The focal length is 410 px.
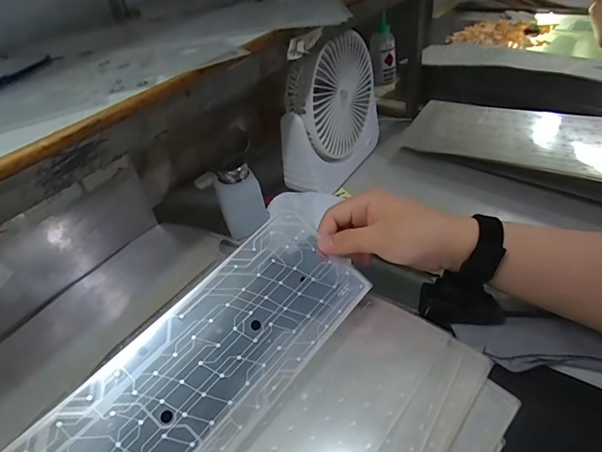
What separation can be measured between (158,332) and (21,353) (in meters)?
0.222

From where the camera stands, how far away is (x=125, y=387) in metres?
0.302

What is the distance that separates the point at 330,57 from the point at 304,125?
0.302ft

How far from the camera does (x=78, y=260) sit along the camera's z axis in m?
0.466

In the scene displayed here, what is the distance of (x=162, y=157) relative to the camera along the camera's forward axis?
66.6cm

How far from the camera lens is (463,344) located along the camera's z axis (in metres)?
0.370

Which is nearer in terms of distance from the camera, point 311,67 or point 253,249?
point 253,249

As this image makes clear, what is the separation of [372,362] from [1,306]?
37.0 centimetres

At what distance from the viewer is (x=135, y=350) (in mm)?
317

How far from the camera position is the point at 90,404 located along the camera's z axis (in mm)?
291

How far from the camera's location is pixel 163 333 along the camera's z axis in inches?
12.83

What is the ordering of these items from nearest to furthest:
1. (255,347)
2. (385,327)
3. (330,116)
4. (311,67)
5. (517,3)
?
(255,347)
(385,327)
(311,67)
(330,116)
(517,3)

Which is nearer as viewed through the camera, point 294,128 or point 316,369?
point 316,369

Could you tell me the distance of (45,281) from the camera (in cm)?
44.1

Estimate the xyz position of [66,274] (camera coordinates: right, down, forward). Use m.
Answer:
(-0.263, 0.055, 0.459)

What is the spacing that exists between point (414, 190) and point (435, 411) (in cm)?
34.9

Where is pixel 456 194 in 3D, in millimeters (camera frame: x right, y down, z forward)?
(216, -44, 567)

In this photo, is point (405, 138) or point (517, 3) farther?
point (517, 3)

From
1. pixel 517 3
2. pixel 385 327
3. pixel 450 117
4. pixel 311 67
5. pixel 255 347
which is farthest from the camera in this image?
pixel 517 3

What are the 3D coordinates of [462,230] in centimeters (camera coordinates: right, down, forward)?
(14.2, 0.4, 36.0)

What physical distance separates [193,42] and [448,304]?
1.107ft

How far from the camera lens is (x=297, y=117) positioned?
1.669ft

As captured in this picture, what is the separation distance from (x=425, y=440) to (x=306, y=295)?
145 mm
